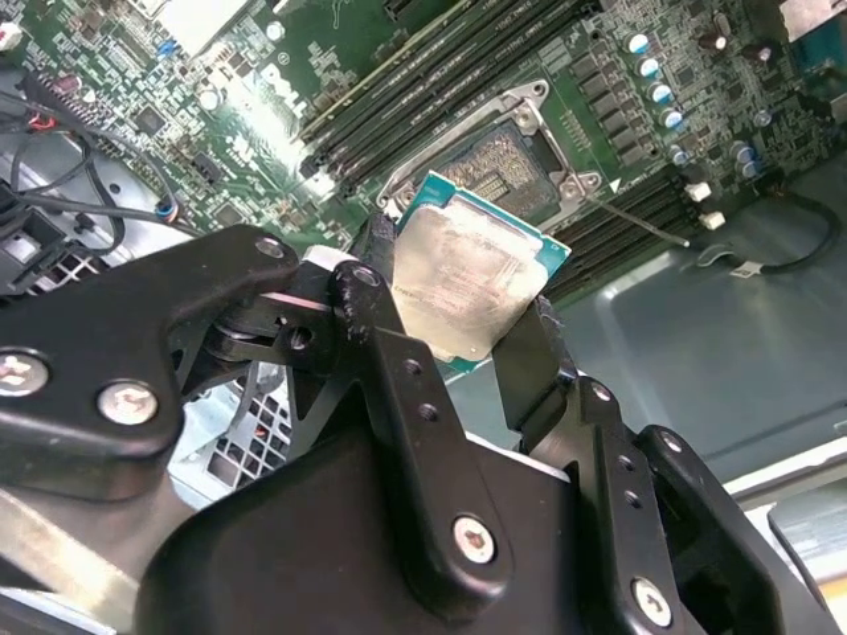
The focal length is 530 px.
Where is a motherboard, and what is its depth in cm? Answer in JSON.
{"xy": [295, 118], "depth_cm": 25.6}
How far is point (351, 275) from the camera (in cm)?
11.1
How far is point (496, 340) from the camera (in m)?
0.156
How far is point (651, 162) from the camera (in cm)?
26.8
